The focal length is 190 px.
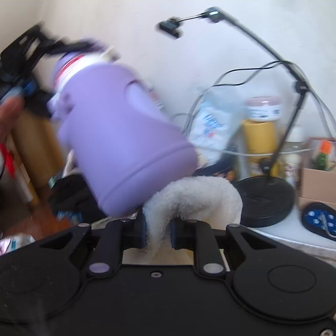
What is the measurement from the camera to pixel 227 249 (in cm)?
8.2

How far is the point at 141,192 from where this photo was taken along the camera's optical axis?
108 millimetres

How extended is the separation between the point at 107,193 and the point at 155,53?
0.71 m

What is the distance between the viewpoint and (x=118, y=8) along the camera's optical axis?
2.075 ft

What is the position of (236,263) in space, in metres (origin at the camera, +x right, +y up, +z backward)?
(0.028, -0.039, -0.068)

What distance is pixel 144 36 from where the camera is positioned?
0.64 meters

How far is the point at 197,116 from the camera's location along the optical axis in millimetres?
423

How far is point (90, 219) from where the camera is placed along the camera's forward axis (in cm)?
48.8

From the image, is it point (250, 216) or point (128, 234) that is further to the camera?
point (250, 216)

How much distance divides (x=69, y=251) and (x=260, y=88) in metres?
0.55

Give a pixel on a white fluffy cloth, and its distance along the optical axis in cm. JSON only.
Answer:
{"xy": [194, 199], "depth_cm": 10.9}

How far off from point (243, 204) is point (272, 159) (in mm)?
119

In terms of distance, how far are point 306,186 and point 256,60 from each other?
345mm

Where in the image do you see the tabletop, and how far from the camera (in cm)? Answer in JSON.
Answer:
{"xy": [292, 236], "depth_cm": 27.8}

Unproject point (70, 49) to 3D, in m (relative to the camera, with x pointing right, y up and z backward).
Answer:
(-0.091, 0.114, -0.141)

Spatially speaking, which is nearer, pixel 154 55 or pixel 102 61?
pixel 102 61

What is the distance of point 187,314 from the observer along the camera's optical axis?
38 millimetres

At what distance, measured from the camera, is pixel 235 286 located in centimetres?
4.7
